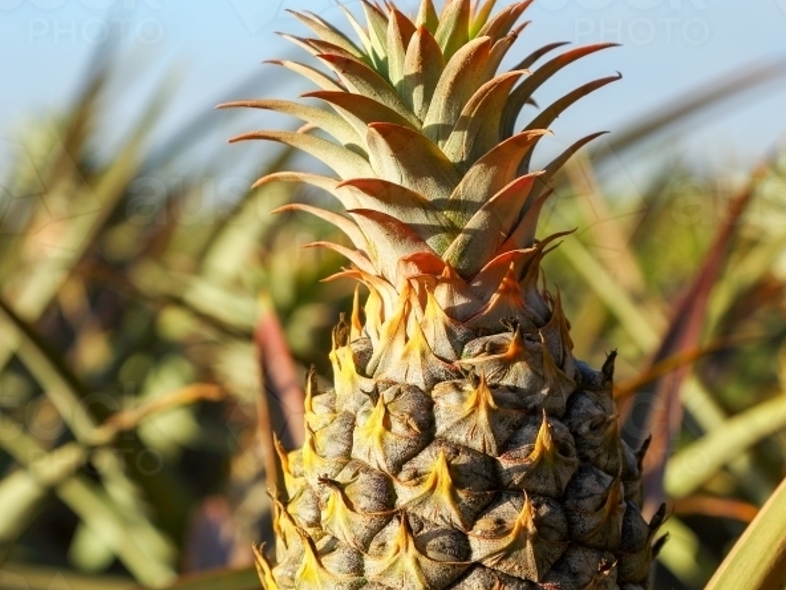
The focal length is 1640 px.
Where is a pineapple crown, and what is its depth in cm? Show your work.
Pixel: (428, 144)
Opposite edges: (380, 4), (483, 307)
Apparent size = √((483 − 380)² + (307 − 4)²) = 320 px
Actual size ≈ 9.3 cm
Distance = focal length × actual size / apparent size = 1640 × 9.3 / 320 = 47.7 cm
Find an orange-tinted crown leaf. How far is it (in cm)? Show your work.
Pixel: (571, 100)
Opposite edges: (531, 125), (620, 72)
Apparent size = √((620 − 531)² + (125 − 72)²) = 104 px
Actual size ≈ 3.1 cm
Distance = focal length × actual size / apparent size = 1640 × 3.1 / 104 = 48.9 cm
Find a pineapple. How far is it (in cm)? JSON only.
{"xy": [441, 491], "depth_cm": 44.7}
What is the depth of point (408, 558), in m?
0.446
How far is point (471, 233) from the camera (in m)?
0.471
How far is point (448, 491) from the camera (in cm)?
44.6
